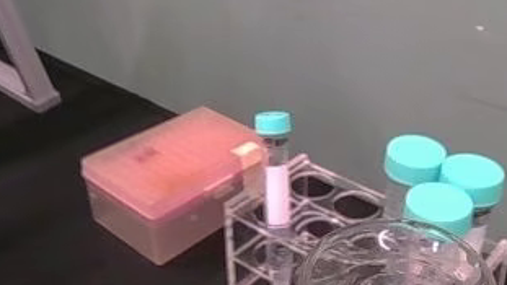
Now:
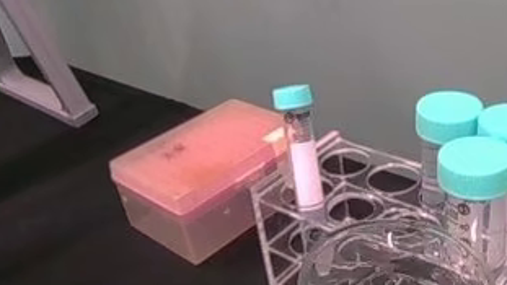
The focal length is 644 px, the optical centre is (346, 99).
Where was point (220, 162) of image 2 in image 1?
[192, 170]
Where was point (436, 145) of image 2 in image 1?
[402, 186]
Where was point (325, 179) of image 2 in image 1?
[293, 200]
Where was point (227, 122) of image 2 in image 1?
[199, 131]
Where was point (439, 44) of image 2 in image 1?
[396, 67]
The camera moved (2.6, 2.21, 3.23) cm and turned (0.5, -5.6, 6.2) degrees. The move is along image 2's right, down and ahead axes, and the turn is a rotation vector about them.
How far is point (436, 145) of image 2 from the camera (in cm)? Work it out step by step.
In image 1: (402, 186)
Lens distortion: small
Corrected for the turn = (402, 186) rotated by (-0.5, 5.6, -6.2) degrees = (476, 183)
Shift in x = 476 − 436 = 40 px
Pixels from centre = 476 − 346 = 130 px
Depth = (focal length × move right − pixels from centre × move ahead) / shift = (644 × 2.6 − 130 × 3.23) / 40 = (1674.4 − 419.9) / 40 = 1254.5 / 40 = 31.4 cm
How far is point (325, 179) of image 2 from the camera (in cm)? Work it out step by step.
In image 1: (293, 200)
Lens distortion: small
Corrected for the turn = (293, 200) rotated by (-0.5, 5.6, -6.2) degrees = (367, 207)
Shift in x = 367 − 325 = 42 px
Pixels from centre = 367 − 346 = 21 px
Depth = (focal length × move right − pixels from centre × move ahead) / shift = (644 × 2.6 − 21 × 3.23) / 42 = (1674.4 − 67.83) / 42 = 1606.57 / 42 = 38.3 cm
